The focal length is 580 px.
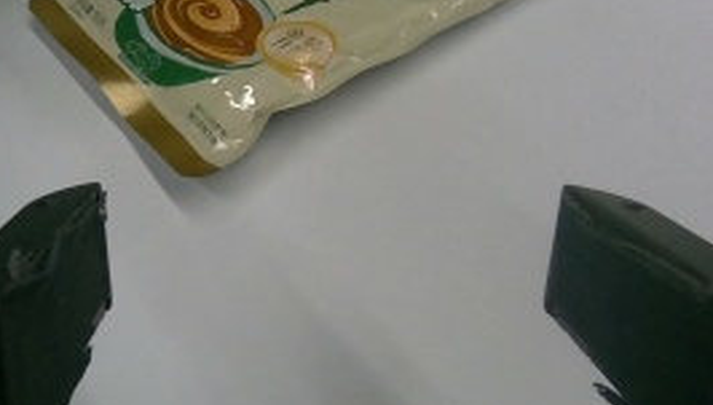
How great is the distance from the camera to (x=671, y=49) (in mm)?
239

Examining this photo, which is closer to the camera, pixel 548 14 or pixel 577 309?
pixel 577 309

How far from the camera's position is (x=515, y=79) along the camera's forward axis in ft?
0.738

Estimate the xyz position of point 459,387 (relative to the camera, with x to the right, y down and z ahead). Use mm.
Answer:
(27, 50, 163)

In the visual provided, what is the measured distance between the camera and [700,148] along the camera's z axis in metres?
0.213

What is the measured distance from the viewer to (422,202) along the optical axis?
193 millimetres

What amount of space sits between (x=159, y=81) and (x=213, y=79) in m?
0.020

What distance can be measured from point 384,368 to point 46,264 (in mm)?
112

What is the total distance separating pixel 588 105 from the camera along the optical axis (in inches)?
8.67

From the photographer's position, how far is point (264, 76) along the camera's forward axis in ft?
0.647

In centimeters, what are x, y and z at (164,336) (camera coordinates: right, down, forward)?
(-5.5, 3.9, 16.2)

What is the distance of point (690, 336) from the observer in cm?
7.4

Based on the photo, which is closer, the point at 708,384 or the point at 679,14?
the point at 708,384

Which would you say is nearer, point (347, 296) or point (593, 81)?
point (347, 296)

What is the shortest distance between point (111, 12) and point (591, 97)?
185 mm

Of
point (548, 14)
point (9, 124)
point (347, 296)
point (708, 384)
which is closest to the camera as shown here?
point (708, 384)

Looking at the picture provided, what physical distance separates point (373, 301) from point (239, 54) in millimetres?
98

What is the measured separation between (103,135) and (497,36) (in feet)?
0.511

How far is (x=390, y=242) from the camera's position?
185 mm

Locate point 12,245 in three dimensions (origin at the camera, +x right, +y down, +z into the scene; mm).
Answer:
(-45, 6, 70)

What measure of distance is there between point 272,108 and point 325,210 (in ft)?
0.127

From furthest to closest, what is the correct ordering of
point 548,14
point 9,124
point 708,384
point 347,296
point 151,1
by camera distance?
point 548,14 > point 151,1 > point 9,124 > point 347,296 > point 708,384

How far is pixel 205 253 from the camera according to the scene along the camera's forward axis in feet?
0.581
